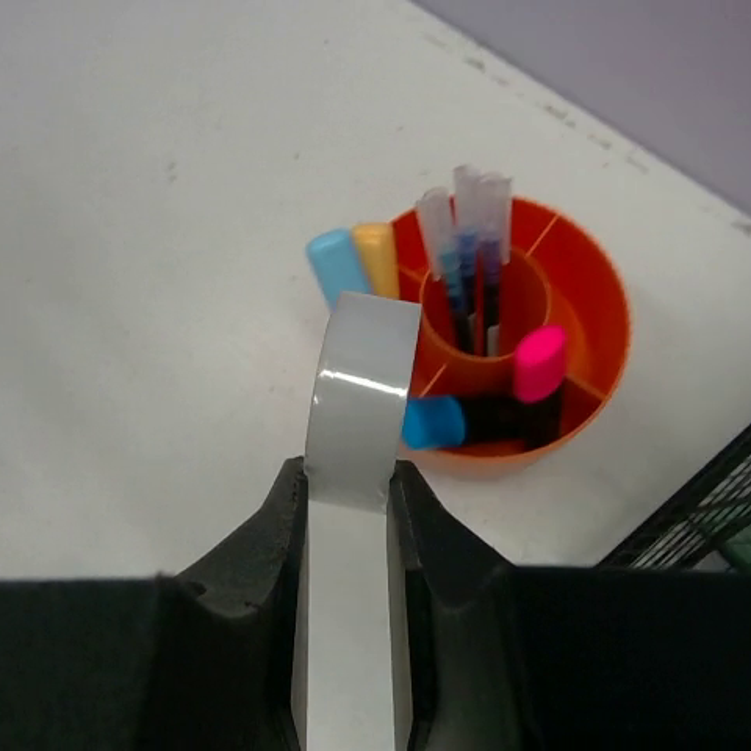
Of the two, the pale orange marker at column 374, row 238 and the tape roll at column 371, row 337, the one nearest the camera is the tape roll.
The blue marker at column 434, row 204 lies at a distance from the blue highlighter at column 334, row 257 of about 5.3cm.
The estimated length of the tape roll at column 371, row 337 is 4.8cm.
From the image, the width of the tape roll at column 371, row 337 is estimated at 1.9cm.
